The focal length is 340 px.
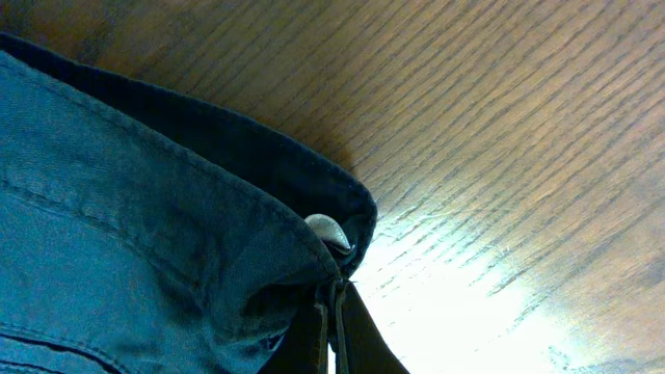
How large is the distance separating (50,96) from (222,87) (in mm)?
58

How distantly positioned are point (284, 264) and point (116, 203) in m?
0.07

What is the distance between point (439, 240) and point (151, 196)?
10.8cm

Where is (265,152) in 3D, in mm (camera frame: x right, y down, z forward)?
(-22, -12, 118)

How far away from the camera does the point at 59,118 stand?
115 millimetres

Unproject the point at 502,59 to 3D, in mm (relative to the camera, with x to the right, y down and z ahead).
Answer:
(58, -42, 112)

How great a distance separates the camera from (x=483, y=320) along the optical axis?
0.441 feet

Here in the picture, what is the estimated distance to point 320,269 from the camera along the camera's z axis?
0.361 feet

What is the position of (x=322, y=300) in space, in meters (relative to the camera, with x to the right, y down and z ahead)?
(-0.002, 0.028, 0.082)

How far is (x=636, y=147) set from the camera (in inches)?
4.64

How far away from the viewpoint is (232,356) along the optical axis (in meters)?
0.14

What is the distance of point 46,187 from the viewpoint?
12.3cm

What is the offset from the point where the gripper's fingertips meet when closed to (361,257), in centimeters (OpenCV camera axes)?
(1.2, -0.8, 3.0)

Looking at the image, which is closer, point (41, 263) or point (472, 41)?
point (472, 41)

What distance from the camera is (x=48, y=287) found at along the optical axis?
0.14m

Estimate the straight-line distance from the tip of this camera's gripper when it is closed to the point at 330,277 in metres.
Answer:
0.01

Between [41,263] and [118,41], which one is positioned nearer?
[118,41]

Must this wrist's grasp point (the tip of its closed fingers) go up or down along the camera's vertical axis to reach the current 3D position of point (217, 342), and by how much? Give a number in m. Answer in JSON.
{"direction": "down", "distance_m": 0.028}

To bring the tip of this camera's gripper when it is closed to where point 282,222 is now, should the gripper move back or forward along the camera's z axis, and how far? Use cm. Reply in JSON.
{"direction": "forward", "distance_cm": 2.1}

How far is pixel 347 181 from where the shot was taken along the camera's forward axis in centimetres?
11.9

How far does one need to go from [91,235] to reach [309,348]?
111mm

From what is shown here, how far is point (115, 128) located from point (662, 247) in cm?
20.5

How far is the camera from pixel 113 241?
0.422ft

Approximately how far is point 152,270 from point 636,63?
0.19 meters
